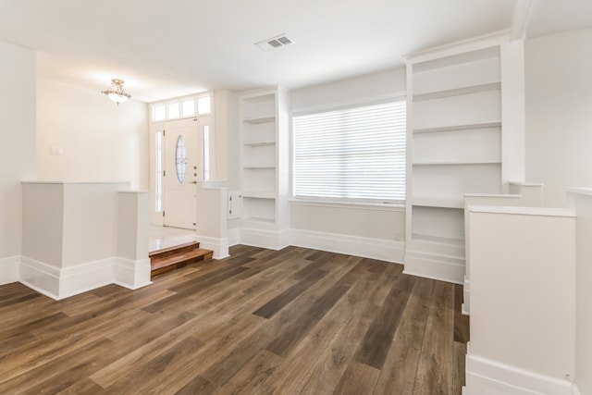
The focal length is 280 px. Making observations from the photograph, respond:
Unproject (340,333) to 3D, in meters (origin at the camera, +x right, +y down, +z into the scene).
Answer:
(0.34, 1.04, 2.10)

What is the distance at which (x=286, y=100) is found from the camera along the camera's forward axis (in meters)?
4.70

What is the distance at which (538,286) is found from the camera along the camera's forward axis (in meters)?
1.35

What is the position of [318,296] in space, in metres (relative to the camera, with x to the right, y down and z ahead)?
(0.23, 0.99, 2.77)

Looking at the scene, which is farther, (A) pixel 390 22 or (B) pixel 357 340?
(A) pixel 390 22

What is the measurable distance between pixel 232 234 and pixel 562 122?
4.61 metres

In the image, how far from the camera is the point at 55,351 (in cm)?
183

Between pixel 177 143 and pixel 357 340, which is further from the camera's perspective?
pixel 177 143

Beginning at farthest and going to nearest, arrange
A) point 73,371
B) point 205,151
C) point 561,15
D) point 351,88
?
point 205,151 → point 351,88 → point 561,15 → point 73,371

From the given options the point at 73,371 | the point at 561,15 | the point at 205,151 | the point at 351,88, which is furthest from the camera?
the point at 205,151

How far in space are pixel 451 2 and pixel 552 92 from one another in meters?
1.68

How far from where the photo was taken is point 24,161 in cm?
314

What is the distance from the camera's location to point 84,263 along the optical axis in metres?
2.84

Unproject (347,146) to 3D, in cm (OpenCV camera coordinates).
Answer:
(80, -80, 430)

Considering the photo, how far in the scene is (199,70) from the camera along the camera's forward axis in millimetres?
3875

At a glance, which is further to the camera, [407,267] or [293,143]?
[293,143]

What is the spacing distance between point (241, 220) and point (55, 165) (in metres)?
3.04

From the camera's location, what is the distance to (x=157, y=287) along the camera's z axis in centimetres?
297

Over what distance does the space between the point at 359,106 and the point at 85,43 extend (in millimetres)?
3477

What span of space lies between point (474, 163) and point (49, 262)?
15.6 feet

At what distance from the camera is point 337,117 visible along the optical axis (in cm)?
438

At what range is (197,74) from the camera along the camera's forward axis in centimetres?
401

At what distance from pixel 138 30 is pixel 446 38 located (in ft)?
10.6
